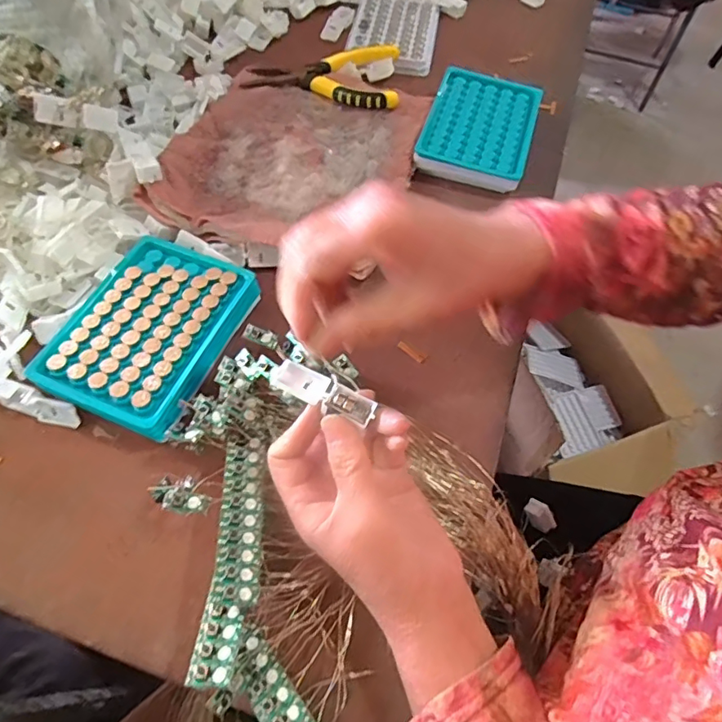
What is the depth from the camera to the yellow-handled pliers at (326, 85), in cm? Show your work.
Opposite edges: (240, 86), (398, 48)
Actual size across the line of sight ≈ 16.1 cm
Size in the image = √((398 - 240)² + (86 - 48)²) = 163 px
Focal length ≈ 520 px
Depth = focal length × actual size / size in the image = 520 × 16.1 / 163 = 51.4 cm
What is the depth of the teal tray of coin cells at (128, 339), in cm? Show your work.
Opposite edges: (198, 252), (89, 412)
Actual size across the line of sight ≈ 13.2 cm
Size in the image = √((198 - 89)² + (412 - 252)²) = 194 px
Depth = focal length × actual size / size in the image = 520 × 13.2 / 194 = 35.4 cm
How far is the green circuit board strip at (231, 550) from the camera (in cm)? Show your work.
Opposite edges: (256, 440), (213, 688)
Actual size across the line of sight ≈ 13.2 cm
Size in the image = √((256 - 213)² + (688 - 440)²) = 252 px
Depth = focal length × actual size / size in the image = 520 × 13.2 / 252 = 27.2 cm
